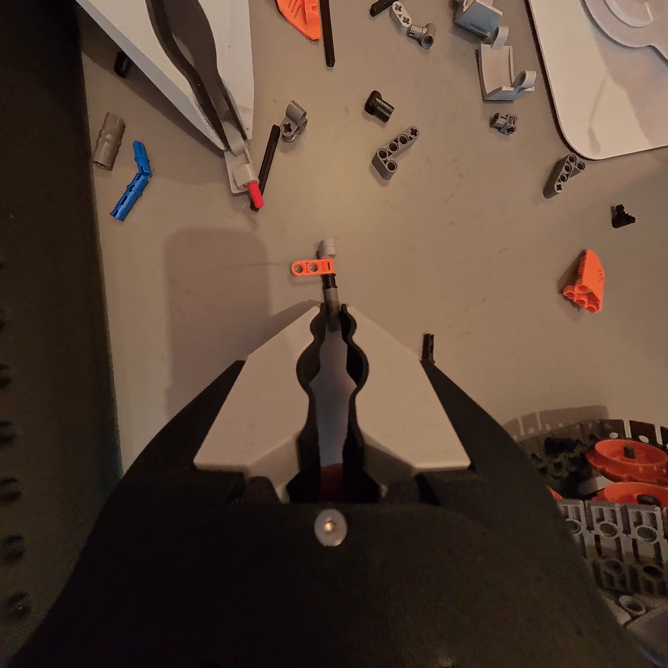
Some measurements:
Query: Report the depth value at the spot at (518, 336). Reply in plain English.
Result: 18.3 centimetres from the camera.
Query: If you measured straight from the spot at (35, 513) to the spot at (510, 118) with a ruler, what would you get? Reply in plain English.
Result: I get 31.3 centimetres.
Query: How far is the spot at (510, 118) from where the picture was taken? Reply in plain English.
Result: Estimated at 17.7 centimetres.
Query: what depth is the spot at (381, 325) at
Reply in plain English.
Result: That's 16.3 centimetres.
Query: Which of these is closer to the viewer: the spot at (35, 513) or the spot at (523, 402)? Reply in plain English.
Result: The spot at (35, 513), by the look of it.
